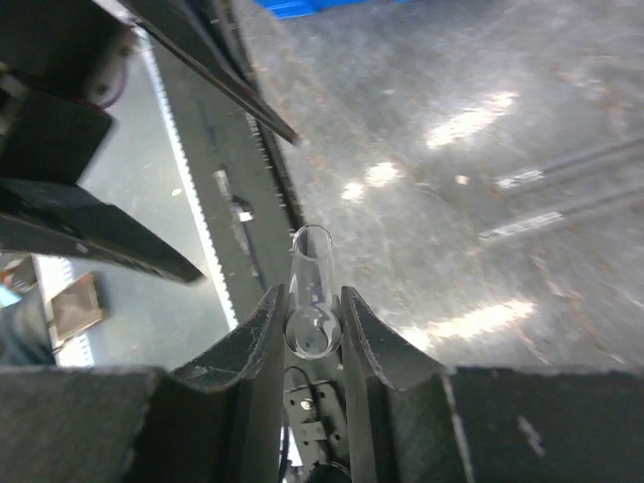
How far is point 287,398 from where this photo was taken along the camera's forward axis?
101 mm

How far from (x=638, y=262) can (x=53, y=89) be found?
1.074 feet

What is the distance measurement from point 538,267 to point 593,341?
0.058 metres

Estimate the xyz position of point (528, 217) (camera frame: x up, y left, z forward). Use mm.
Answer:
(17, -148, 278)

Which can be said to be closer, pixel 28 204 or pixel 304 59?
pixel 28 204

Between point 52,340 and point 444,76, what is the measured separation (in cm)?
75.0

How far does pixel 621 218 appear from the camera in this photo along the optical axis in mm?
248

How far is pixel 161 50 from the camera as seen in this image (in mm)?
503

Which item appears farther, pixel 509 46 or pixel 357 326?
pixel 509 46

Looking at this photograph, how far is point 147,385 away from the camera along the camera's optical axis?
0.033m

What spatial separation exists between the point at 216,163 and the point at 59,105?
11.66 inches

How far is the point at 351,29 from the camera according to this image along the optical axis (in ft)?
1.148

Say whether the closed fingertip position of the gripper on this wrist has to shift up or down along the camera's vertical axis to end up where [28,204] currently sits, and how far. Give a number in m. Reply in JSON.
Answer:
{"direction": "up", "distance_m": 0.035}

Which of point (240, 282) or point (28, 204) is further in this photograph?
point (240, 282)

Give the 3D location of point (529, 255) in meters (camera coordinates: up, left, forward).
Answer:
(-0.009, -0.149, 0.278)

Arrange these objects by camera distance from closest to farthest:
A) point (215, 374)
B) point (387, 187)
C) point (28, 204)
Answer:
point (215, 374), point (28, 204), point (387, 187)

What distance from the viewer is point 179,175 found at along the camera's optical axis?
49.0 centimetres

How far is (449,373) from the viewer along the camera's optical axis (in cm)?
3.3

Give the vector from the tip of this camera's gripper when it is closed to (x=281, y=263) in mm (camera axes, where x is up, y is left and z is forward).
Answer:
(-1, 38, 256)

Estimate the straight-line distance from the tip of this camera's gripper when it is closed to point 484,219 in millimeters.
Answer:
195

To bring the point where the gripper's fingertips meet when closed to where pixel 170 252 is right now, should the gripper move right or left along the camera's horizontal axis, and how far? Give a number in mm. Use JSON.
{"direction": "left", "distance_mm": 70}

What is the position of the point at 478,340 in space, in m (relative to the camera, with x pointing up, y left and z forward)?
(-0.075, -0.121, 0.300)

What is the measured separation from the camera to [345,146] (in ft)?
1.177

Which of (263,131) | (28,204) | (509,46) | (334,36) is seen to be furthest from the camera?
(263,131)

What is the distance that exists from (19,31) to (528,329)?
0.321 m

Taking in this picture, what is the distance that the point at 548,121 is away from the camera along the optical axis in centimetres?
26.8

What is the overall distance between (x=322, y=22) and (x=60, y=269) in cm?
61.0
